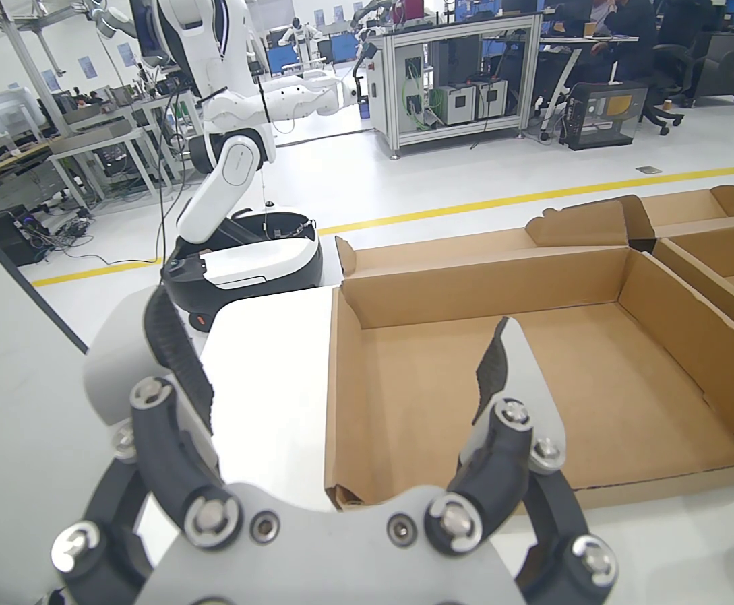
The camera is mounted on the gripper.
How far away does point <325, 15> sit from the point where this was shot (metres)? Roughly is fine.

4.3 m

Point <517, 79> is how far from the camera (metres)? Roughly is fine.

2.8 m

Which is more close to camera, point <540, 281> or point <636, 133>?

point <540, 281>

What's the straight distance from point <38, 208> over to point <517, 79> (metres)? Roughly is fine.

5.2 m

what is distance between point <636, 133> and point <325, 15>
I need it in metres. Roughly is fine.

4.2 m

Is point <468, 403> at less than 0.69 m from the camera? Reply YES or NO.

YES

What's nearer the camera in this picture, point <38, 208> or point <108, 533>?

point <108, 533>

